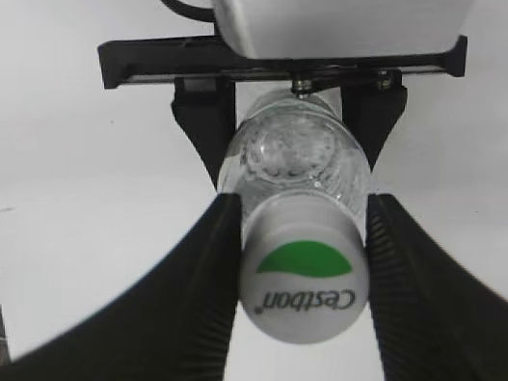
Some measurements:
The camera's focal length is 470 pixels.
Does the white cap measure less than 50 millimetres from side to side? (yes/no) Yes.
